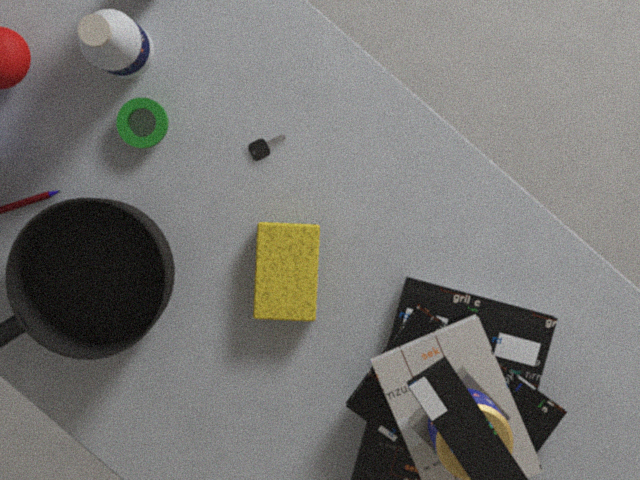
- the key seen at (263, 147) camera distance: 157 cm
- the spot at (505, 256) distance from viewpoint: 157 cm
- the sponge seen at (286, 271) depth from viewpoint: 154 cm
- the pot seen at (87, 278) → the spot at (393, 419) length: 37 cm
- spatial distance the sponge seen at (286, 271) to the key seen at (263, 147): 14 cm
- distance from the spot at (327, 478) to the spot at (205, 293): 25 cm
